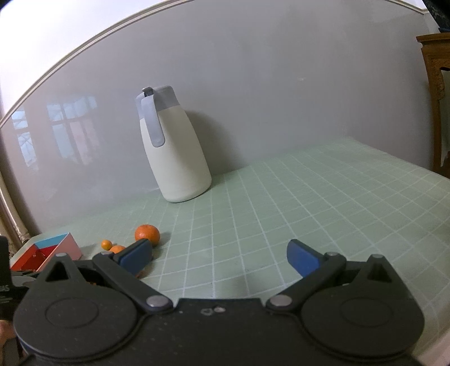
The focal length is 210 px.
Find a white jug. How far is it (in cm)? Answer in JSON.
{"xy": [174, 153], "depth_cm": 43.5}
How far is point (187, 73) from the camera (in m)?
0.492
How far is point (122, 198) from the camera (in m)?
0.615
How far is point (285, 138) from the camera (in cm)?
55.8
